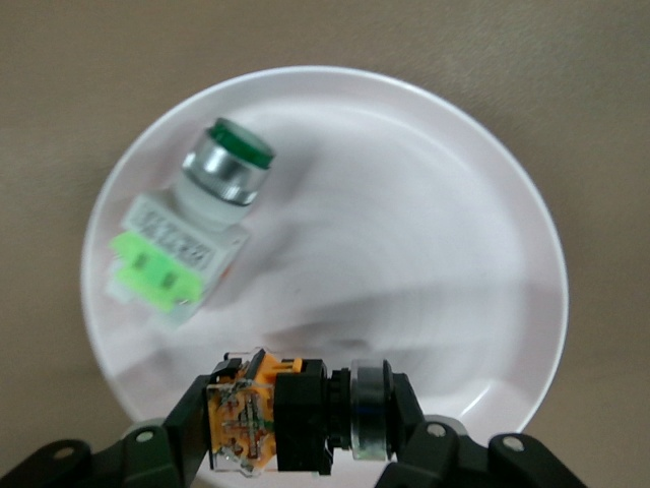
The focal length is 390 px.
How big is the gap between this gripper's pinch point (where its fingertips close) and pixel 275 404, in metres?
0.034

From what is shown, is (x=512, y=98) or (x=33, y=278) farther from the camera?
(x=33, y=278)

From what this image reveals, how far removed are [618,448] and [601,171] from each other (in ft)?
0.410

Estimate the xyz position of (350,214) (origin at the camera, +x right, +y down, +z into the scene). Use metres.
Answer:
(0.009, -0.012, 0.154)

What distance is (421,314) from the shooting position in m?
0.162

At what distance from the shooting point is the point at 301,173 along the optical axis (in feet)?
0.497

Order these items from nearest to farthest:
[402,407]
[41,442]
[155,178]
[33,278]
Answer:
[402,407] → [155,178] → [33,278] → [41,442]

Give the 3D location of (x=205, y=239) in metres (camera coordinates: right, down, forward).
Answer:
(-0.042, -0.002, 0.134)

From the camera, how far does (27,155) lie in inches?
6.40

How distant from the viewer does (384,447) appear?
13.5 cm

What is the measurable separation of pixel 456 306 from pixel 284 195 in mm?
82

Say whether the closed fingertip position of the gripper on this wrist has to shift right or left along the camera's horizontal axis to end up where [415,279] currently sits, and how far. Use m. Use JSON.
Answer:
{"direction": "right", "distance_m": 0.047}

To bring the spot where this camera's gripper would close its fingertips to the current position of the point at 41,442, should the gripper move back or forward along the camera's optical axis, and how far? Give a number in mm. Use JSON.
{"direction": "forward", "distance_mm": 42}

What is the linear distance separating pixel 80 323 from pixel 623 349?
23.9 cm

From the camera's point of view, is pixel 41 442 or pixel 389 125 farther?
pixel 41 442

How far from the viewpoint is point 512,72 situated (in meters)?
0.137

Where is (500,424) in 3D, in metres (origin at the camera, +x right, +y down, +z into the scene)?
(0.071, 0.074, 0.161)

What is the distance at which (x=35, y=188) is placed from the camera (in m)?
0.166

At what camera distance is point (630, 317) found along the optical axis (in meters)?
0.157

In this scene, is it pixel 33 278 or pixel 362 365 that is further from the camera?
pixel 33 278

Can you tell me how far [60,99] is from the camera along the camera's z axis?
0.507 feet

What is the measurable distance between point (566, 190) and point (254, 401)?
137 mm

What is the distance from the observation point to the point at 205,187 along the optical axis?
0.427 ft

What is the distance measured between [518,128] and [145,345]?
0.175 meters

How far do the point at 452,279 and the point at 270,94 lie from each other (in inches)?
3.87

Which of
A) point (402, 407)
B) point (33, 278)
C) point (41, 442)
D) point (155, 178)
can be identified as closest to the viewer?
point (402, 407)

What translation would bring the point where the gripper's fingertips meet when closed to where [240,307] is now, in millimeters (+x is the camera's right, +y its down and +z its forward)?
(-27, -33, 7)
